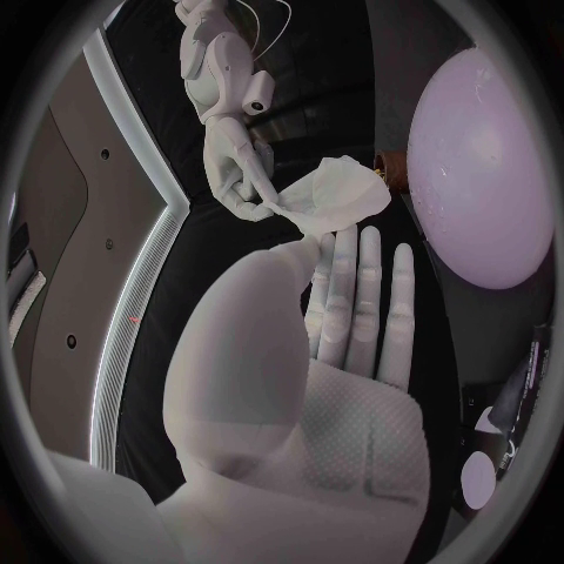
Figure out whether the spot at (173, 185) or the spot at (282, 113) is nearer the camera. the spot at (282, 113)
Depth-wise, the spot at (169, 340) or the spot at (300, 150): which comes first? the spot at (169, 340)
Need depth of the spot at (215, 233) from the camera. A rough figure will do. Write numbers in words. one hundred six centimetres
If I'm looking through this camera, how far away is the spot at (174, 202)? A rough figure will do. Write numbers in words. one hundred twenty-three centimetres
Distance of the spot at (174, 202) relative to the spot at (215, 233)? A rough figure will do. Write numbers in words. sixty-six centimetres
